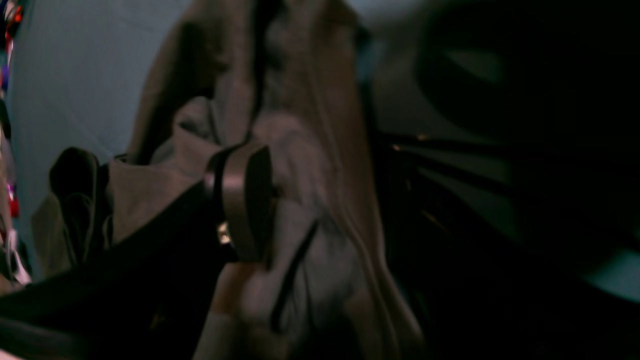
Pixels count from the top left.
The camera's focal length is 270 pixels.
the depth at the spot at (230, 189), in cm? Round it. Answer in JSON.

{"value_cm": 8}

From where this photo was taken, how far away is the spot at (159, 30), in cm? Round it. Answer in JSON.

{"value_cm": 20}

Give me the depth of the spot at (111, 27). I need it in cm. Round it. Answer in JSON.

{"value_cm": 23}

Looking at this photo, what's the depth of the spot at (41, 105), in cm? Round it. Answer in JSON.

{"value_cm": 35}

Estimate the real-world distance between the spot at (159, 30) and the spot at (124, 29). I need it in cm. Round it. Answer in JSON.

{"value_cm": 5}

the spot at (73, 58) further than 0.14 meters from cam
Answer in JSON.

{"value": true}

